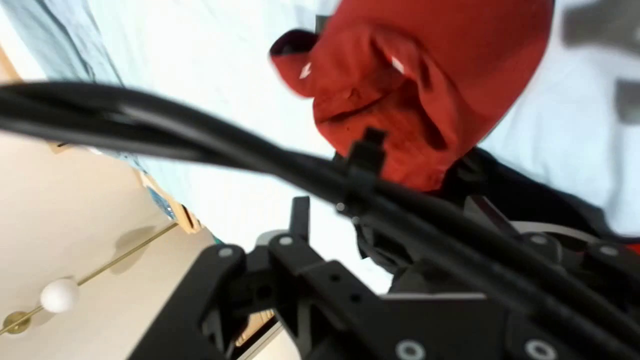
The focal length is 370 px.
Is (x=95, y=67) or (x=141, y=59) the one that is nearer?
(x=141, y=59)

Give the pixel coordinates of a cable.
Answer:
(225,135)

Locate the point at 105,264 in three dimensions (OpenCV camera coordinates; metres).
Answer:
(-1.430, 0.550, 2.424)

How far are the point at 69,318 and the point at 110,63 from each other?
6.619 ft

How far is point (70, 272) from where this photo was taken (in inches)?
88.37

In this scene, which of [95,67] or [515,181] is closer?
[515,181]

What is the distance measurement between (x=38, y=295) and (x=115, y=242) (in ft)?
1.613

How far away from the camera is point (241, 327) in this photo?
0.118 metres

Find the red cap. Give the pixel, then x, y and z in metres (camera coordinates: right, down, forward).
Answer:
(435, 75), at (0.060, -0.056, 0.195)

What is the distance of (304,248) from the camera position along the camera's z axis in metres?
0.118

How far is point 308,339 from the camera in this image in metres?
0.103

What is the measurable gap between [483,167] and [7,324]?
2.792 m

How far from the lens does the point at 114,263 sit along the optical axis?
2.423 m

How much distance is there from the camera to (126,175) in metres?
2.103

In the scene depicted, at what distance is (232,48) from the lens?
19.25 inches

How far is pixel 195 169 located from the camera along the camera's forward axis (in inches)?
35.56

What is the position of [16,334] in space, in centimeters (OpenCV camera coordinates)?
(-176.0, 88.6, 211.7)

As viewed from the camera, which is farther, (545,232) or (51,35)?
(51,35)

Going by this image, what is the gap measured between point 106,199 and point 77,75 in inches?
45.36
